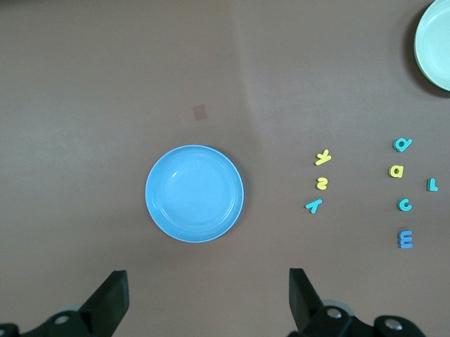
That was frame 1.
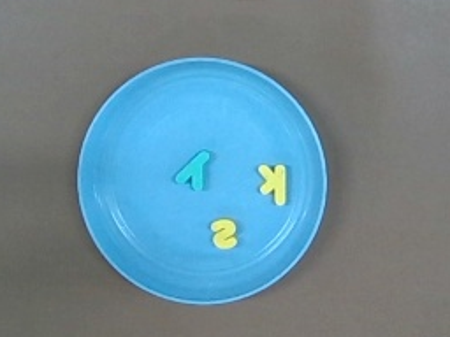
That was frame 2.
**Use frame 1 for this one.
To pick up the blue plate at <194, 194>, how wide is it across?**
The blue plate at <194, 194>: about 201 millimeters.

